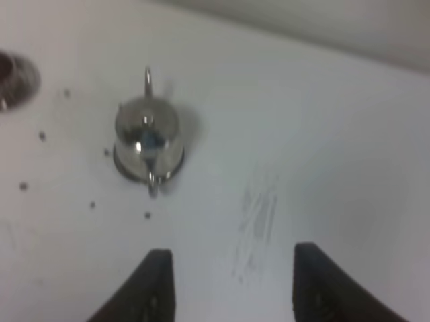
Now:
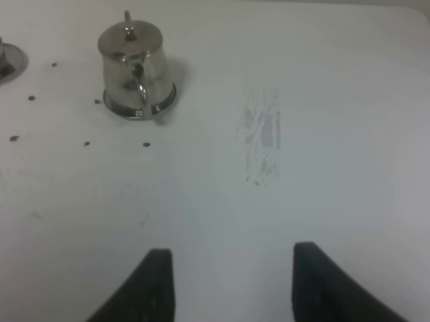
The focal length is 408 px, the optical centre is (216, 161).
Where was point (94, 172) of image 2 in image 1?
[94, 239]
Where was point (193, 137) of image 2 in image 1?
[192, 213]
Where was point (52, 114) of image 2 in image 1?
[61, 160]
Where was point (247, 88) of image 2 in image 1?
[254, 161]
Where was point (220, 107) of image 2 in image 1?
[223, 181]
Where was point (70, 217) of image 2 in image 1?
[68, 287]
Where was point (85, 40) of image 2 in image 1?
[103, 66]
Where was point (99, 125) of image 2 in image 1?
[105, 183]
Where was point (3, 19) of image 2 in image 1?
[18, 18]
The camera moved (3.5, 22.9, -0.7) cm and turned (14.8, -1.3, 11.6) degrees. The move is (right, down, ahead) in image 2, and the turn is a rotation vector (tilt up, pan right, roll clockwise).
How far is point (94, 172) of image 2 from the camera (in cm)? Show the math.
In image 1: (94, 239)
Lens distortion: small
With the camera's turn undone = (94, 239) rotated by (-14.8, 1.3, -11.6) degrees = (124, 380)
Shift in y = 380 − 172 = 208 px
Pixels from centre = 380 − 161 = 219 px
Depth = (focal length × move down − pixels from centre × move ahead) / shift = (408 × 22.9 − 219 × (-0.7)) / 208 = (9343.2 − (-153.3)) / 208 = 9496.5 / 208 = 45.7 cm
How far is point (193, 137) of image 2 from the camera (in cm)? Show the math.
In image 1: (192, 213)
Lens distortion: small
With the camera's turn undone = (192, 213) rotated by (-14.8, 1.3, -11.6) degrees = (223, 329)
Shift in y = 329 − 137 = 192 px
Pixels from centre = 329 − 161 = 168 px
Depth = (focal length × move down − pixels from centre × move ahead) / shift = (408 × 22.9 − 168 × (-0.7)) / 192 = (9343.2 − (-117.6)) / 192 = 9460.8 / 192 = 49.3 cm
